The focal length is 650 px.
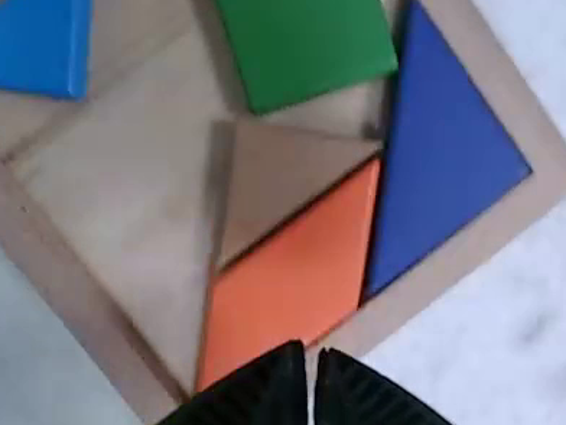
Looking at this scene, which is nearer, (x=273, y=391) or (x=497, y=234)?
(x=273, y=391)

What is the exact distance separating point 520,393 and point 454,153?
6.7cm

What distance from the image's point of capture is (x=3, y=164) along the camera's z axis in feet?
0.537

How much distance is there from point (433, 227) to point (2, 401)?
0.381 feet

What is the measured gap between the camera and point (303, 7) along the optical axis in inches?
5.96

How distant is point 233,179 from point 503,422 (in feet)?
0.313

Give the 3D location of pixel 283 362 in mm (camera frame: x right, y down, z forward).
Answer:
(0, 29, 124)

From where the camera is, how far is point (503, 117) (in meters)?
0.156

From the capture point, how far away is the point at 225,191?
0.531 feet

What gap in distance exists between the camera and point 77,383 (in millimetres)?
167

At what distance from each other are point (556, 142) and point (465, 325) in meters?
0.051

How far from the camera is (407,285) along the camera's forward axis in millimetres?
158

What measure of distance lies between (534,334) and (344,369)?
0.070m

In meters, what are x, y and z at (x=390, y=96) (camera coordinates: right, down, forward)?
(0.026, -0.028, 0.159)

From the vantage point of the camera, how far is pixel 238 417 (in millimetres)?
107

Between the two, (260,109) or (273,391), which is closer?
(273,391)

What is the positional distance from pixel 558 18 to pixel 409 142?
4.9 centimetres

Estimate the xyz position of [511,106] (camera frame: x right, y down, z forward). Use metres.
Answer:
(0.055, -0.026, 0.156)

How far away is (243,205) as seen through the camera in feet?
0.517

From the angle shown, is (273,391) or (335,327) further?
(335,327)

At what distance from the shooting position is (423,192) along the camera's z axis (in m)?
0.155
